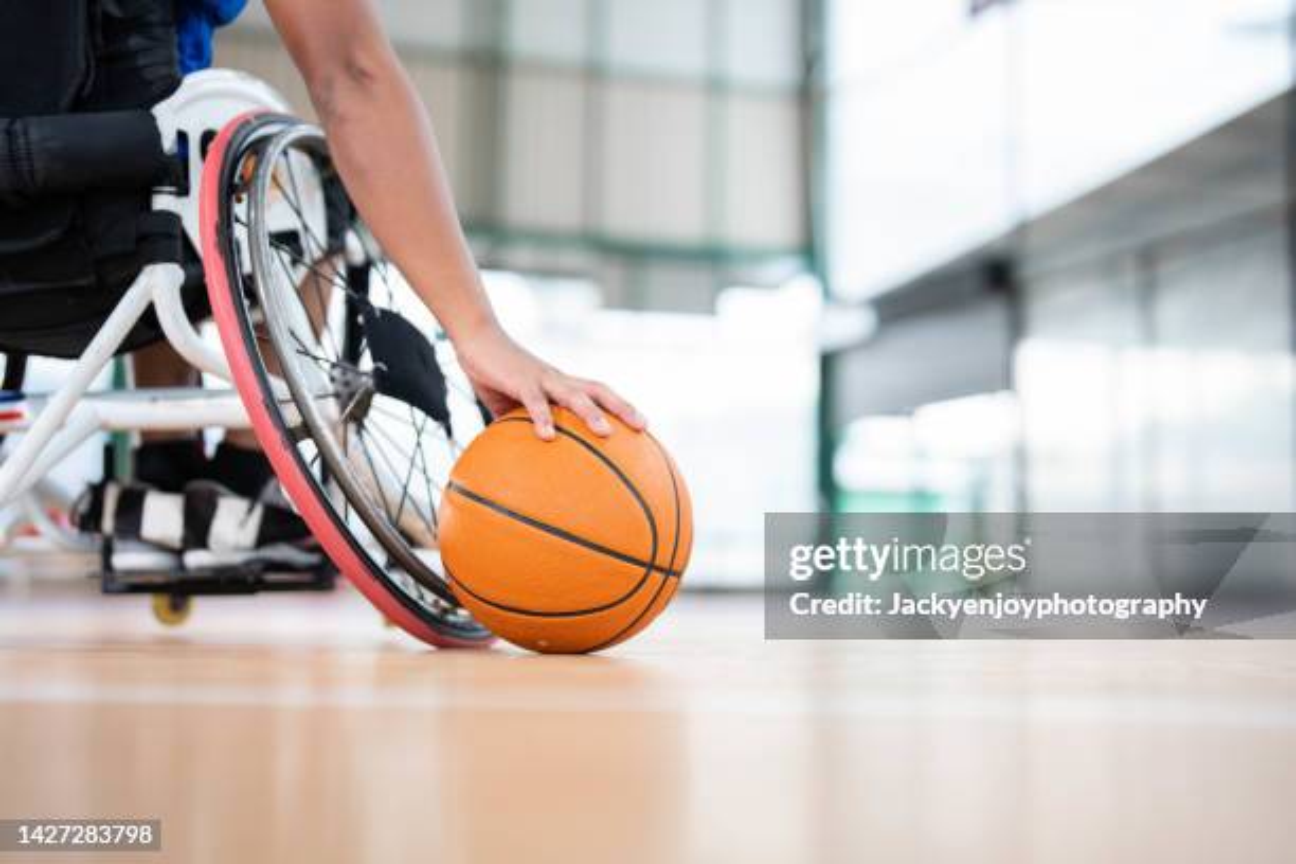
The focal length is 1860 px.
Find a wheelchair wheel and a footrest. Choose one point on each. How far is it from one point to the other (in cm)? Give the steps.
Wheelchair wheel: pixel (337, 369), depth ≈ 209.4 cm
Footrest: pixel (210, 570), depth ≈ 218.6 cm
Gap in the image plane ≈ 28.5 cm
Depth gap = 218.6 − 209.4 = 9.2 cm
Distance = √(gap in the image plane² + depth gap²) = √(28.5² + 9.2²) = 29.9 cm
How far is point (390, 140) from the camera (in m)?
1.895
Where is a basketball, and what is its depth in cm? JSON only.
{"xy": [564, 532], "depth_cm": 175.9}
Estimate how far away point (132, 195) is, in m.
1.965
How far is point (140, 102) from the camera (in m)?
1.982
